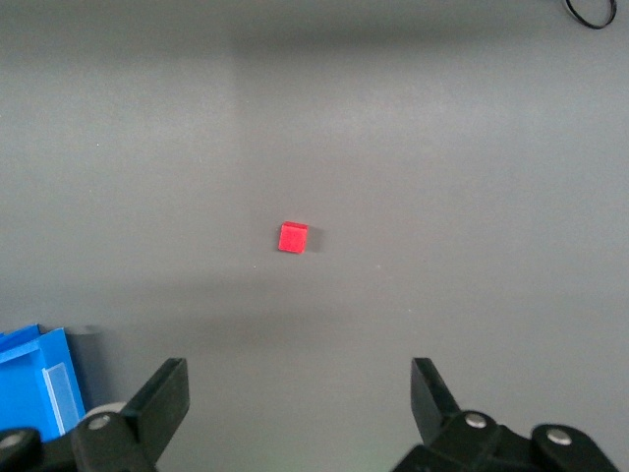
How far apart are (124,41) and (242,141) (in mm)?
213

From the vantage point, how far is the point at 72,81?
1.782 feet

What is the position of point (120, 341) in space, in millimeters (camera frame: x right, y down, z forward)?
(-322, 171, 618)

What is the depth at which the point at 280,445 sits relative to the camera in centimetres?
64.7

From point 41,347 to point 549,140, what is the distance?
80.0 cm

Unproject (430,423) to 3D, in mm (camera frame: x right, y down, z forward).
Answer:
(36, 59, 121)

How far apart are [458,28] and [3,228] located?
0.739m

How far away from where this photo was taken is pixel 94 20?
0.527 meters

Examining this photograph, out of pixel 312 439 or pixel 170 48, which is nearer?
pixel 170 48

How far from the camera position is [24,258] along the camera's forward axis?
23.48 inches

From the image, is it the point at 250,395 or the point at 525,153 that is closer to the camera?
the point at 525,153

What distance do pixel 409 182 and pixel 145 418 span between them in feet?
1.634

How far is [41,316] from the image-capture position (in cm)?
61.4

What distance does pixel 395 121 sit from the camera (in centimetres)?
54.1

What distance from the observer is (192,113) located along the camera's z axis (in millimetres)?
547

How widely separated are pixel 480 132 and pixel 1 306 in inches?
31.26

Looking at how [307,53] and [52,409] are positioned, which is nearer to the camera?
[307,53]

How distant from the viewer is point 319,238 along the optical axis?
1.891ft

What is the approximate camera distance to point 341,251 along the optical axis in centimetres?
58.0

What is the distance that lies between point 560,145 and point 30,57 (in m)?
0.769

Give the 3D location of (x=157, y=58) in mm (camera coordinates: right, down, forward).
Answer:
(-225, -253, 534)
